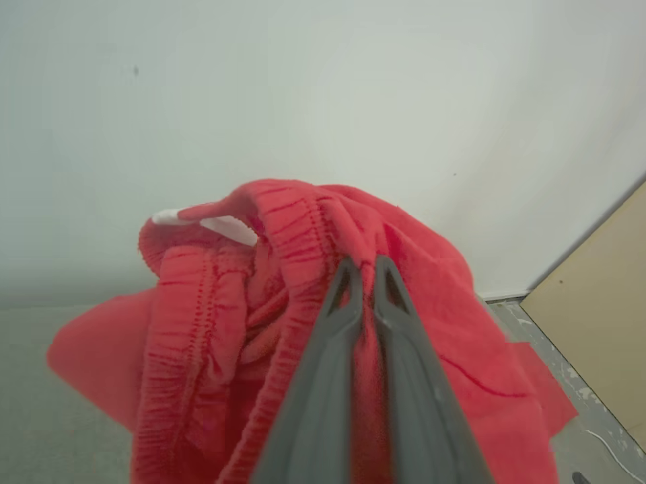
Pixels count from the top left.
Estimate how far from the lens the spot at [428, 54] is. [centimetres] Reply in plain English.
Seen from the camera, the spot at [428, 54] lies at a depth of 47.8cm.
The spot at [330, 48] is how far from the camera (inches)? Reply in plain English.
Seen from the camera, the spot at [330, 48] lies at a depth of 17.6in.
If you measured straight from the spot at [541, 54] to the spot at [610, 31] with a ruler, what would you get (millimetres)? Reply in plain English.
From the spot at [541, 54] to the spot at [610, 31] it is 156mm.
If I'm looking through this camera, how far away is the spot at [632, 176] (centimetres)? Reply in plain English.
The depth of the spot at [632, 176] is 83.2cm.
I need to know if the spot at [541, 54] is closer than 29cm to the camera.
Nope.
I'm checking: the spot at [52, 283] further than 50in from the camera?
Nope.
